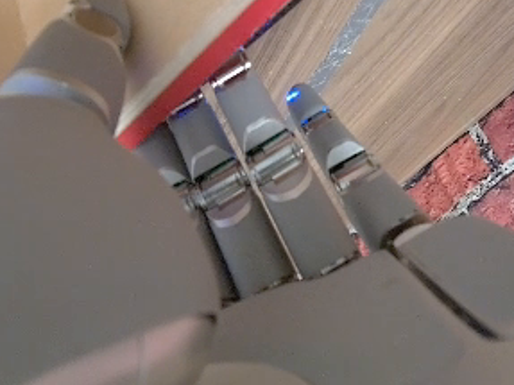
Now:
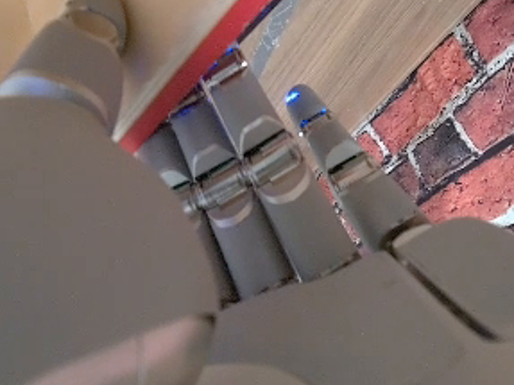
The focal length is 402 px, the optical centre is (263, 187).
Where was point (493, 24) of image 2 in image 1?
[508, 127]
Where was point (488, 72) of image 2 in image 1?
[503, 172]
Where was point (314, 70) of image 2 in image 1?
hidden
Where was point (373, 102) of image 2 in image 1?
hidden
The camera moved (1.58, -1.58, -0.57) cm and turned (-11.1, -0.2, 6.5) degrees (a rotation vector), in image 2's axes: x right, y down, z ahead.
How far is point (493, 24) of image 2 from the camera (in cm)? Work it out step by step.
Same point in image 1: (508, 127)
Lens distortion: small, but non-square pixels can throw off triangulation
Depth ≈ 42.5 cm
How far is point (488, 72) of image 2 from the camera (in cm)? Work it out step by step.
Same point in image 1: (503, 172)
Lens distortion: small, but non-square pixels can throw off triangulation
Depth ≈ 44.1 cm
